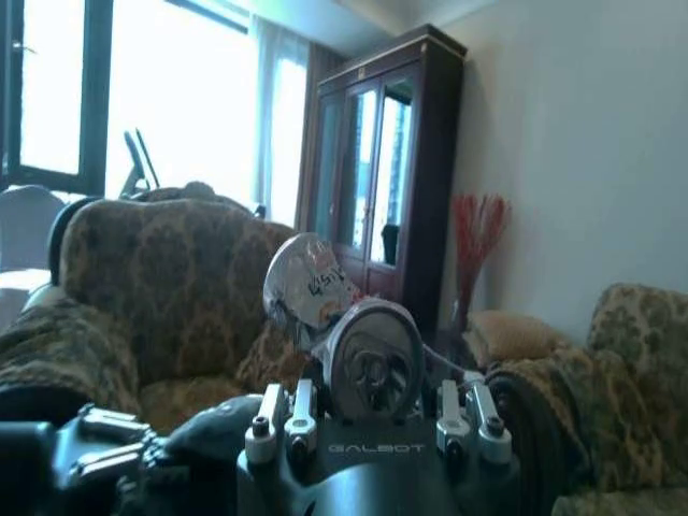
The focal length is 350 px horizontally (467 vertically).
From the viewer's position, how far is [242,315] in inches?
63.74

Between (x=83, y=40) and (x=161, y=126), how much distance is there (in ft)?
2.452

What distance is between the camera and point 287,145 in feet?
12.696

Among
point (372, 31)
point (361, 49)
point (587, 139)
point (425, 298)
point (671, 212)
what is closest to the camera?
point (671, 212)

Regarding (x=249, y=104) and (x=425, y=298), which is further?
(x=249, y=104)

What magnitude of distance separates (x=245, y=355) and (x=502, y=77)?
223.1cm

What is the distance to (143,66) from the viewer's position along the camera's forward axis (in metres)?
3.212

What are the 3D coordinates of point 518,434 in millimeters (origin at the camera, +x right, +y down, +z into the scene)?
(623, 476, 1275)

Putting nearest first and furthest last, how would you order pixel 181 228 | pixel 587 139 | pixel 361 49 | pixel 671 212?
pixel 181 228 < pixel 671 212 < pixel 587 139 < pixel 361 49

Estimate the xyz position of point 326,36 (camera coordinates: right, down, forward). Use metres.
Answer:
(-0.228, -1.725, 3.561)

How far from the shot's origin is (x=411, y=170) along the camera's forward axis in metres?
2.566

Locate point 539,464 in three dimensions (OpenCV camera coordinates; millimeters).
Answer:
(681, 546, 1244)

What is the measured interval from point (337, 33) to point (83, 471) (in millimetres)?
3728

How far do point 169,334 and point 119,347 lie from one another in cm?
21.7

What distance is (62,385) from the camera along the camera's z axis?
803 millimetres

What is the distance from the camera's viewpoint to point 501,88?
2501 millimetres

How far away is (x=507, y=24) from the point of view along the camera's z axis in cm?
248.1

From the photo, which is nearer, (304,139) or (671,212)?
(671,212)

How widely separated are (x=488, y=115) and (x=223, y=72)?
2.606 m

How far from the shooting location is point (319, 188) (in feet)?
12.369

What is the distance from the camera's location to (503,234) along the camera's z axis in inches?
95.22

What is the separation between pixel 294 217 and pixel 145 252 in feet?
8.302
